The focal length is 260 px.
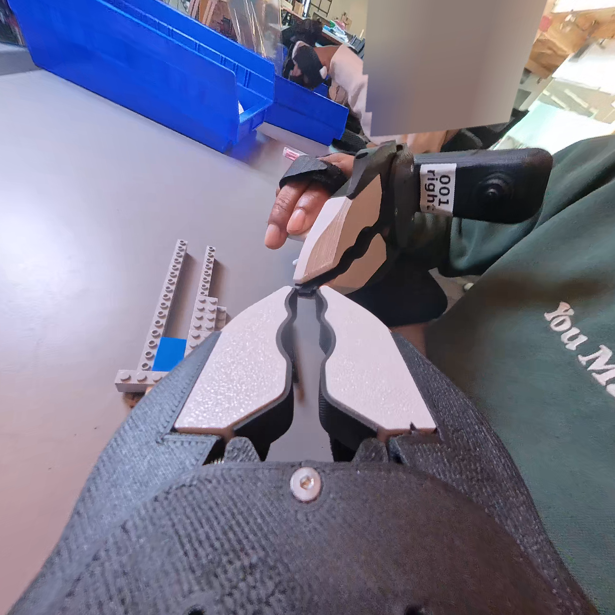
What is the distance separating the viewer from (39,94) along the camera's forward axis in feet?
1.030

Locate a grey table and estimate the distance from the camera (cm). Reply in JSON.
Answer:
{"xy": [83, 199], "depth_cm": 23.7}

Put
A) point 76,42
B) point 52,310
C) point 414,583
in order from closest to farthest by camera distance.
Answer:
point 414,583 → point 52,310 → point 76,42

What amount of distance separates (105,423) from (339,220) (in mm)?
172

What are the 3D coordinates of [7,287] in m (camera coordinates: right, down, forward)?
(-0.195, -0.013, 0.168)

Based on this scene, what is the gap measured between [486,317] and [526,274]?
0.048 meters

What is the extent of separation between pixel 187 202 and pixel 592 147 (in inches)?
15.66

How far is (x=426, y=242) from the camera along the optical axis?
33.2cm

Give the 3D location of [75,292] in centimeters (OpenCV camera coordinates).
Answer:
(-16.4, -1.1, 18.2)

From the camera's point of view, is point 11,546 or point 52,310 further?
point 52,310

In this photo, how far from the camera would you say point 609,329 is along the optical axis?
15.9 cm

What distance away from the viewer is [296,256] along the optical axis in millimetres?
306

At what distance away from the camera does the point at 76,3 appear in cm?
29.2

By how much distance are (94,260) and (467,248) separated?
0.398 meters

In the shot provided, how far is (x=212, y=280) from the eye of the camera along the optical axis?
0.235 m

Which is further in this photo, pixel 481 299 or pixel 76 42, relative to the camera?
pixel 76 42

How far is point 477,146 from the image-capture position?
0.874 m

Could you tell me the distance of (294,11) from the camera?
4.053 m
